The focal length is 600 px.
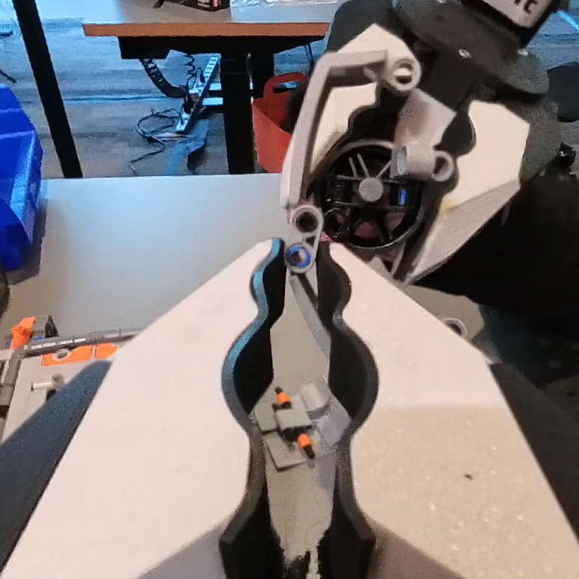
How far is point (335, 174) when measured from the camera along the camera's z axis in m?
0.163

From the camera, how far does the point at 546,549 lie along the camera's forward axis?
0.065m

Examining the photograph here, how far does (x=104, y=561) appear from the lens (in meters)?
0.065

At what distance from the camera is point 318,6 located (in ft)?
5.492

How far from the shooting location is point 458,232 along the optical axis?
0.575 feet

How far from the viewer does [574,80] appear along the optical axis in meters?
0.653

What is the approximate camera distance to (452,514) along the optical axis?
6.9 centimetres
